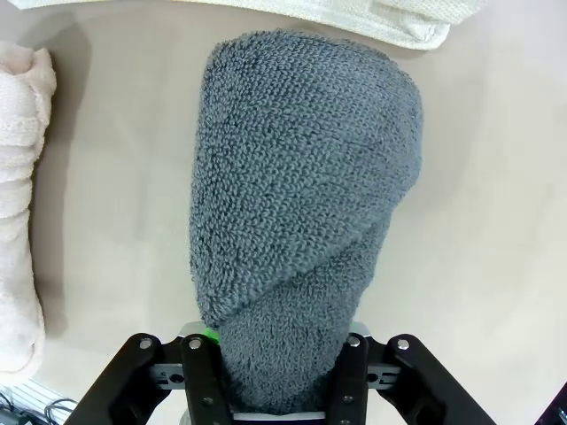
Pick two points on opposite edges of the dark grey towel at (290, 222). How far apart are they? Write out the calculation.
Physical size ≈ 6.0 cm
Opposite edges: (189, 213), (386, 232)
Size in the image = sqrt((386 - 189)^2 + (232 - 213)^2) = 198 px
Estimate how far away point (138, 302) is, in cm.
17.8
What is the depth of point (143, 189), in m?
0.158
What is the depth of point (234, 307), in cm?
9.1
